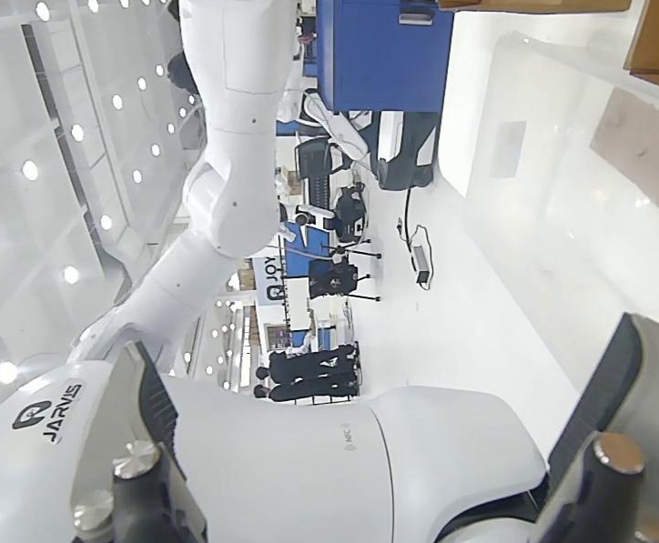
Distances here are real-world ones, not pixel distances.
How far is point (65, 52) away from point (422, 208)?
546.2 cm

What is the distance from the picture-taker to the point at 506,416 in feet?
1.708

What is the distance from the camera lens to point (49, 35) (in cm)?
541.9

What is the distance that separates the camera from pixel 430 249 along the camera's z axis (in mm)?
2587

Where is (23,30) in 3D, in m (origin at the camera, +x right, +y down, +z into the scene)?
(-3.436, -2.735, 5.148)

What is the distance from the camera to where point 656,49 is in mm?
275

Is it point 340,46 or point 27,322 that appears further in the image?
point 27,322

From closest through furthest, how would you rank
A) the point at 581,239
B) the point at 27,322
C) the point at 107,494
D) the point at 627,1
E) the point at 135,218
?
the point at 107,494 → the point at 627,1 → the point at 581,239 → the point at 27,322 → the point at 135,218

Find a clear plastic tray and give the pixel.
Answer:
(580,128)

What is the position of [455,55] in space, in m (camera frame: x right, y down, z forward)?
(0.217, -0.356, 0.737)

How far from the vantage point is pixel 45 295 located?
5180 mm

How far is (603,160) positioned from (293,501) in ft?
1.457

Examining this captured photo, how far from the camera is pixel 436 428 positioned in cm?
48.7

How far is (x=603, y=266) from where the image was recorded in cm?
39.5

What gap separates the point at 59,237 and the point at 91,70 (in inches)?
93.21

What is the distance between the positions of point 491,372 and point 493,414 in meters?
1.534

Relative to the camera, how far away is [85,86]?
19.918 feet

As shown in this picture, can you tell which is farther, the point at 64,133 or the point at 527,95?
the point at 64,133
